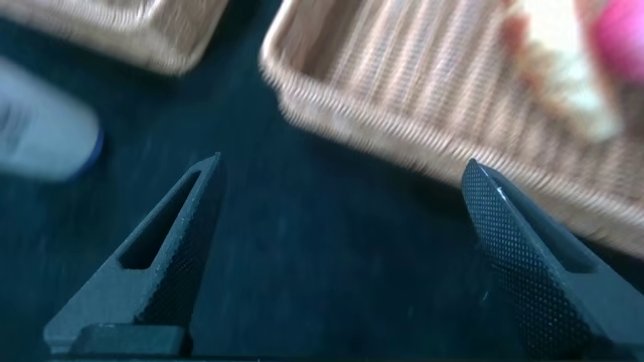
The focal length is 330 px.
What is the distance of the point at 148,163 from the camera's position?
281mm

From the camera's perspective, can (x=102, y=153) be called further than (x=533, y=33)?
Yes

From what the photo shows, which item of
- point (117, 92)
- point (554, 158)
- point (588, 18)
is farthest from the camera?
point (117, 92)

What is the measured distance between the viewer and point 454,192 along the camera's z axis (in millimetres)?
254

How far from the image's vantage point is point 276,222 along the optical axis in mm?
262

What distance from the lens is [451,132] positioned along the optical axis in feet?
0.835

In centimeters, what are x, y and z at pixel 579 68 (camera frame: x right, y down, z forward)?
(16.1, -7.2, 20.1)

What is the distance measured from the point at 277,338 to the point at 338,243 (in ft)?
0.278

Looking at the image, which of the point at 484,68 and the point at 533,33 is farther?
the point at 484,68

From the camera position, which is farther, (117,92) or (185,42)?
(117,92)

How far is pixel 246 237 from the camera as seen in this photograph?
262 mm

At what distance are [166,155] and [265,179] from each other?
0.090 m

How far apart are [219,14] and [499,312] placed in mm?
338

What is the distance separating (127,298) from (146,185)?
0.237 meters

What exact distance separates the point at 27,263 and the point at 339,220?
26.7 cm

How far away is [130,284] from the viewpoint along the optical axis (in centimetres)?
7.1

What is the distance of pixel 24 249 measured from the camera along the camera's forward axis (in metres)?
0.277

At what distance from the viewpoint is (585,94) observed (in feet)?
0.678

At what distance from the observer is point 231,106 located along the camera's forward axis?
0.283 metres

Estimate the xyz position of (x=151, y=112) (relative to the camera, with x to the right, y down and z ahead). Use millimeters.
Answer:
(-149, -64, 289)

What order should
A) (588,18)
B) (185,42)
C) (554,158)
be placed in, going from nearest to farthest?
1. (588,18)
2. (554,158)
3. (185,42)

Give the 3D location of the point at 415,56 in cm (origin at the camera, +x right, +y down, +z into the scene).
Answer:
(7.9, -10.5, 26.8)

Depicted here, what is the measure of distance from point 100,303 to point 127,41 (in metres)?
0.252
